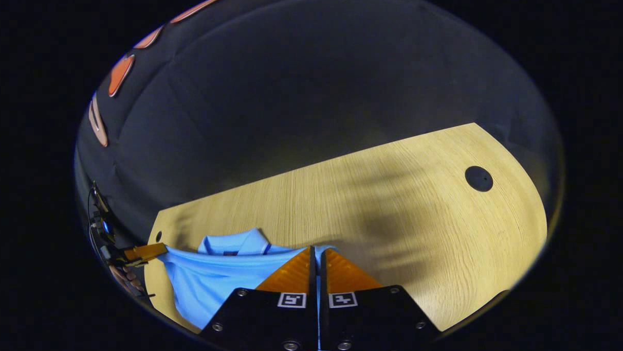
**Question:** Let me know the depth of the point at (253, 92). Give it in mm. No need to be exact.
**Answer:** 172 mm.

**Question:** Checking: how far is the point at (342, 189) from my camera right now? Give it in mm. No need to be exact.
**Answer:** 235 mm.

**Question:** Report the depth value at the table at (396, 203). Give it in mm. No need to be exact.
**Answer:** 187 mm.

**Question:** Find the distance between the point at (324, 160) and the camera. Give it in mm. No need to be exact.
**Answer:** 288 mm.

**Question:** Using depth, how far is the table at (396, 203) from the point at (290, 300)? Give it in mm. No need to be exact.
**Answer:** 176 mm.

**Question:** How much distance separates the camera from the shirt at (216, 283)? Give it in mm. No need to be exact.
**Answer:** 175 mm.

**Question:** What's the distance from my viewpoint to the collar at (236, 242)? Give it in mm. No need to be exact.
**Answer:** 229 mm.

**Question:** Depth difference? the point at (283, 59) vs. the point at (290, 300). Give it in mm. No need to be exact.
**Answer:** 80 mm.

